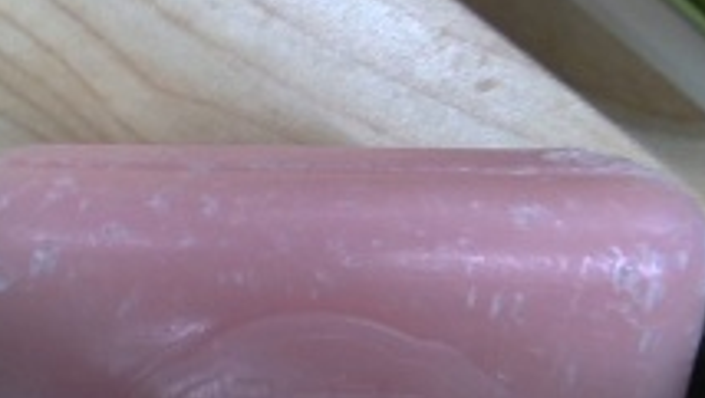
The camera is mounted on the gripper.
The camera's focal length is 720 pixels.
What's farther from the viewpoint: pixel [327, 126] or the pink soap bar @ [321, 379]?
Of pixel [327, 126] and the pink soap bar @ [321, 379], the camera is farther from pixel [327, 126].
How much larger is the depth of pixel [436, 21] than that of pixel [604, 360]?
The depth of pixel [436, 21] minus the depth of pixel [604, 360] comes out to 2.0 inches.
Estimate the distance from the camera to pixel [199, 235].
The depth at pixel [199, 235] is 2.5 inches.
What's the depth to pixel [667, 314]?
The picture puts pixel [667, 314] at a depth of 2.8 inches.
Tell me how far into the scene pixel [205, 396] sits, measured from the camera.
Pixel [205, 396] sits 2.6 inches from the camera.
